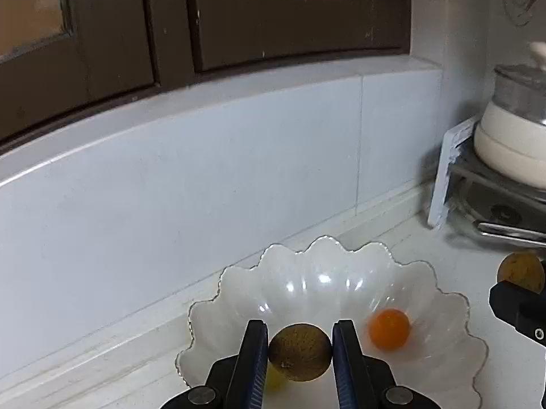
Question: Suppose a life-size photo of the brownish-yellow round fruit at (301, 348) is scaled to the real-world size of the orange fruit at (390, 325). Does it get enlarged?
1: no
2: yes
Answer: 2

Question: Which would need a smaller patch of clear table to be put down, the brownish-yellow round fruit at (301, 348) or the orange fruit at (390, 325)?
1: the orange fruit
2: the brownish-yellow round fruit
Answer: 2

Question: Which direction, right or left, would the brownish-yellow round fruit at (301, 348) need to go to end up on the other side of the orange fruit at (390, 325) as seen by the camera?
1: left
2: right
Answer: 2

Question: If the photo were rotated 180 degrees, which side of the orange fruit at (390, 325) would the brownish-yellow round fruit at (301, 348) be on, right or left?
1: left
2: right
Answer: 2

